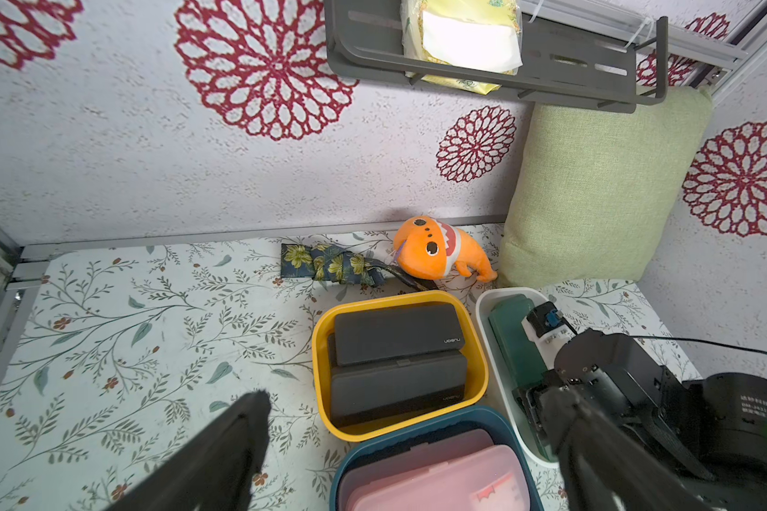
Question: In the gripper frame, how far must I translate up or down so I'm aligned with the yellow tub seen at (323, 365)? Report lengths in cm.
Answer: 23.6 down

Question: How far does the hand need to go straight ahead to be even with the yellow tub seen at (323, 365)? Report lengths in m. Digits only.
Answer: 0.223

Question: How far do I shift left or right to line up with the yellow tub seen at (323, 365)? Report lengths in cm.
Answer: 12.2 left

